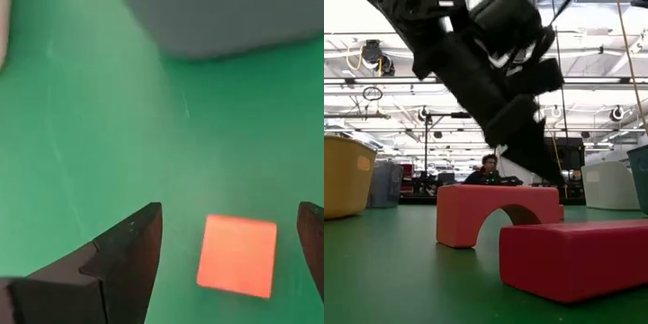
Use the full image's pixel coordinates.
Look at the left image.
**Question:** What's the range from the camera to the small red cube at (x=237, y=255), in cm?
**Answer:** 12.1

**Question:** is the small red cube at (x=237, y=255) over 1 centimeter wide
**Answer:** yes

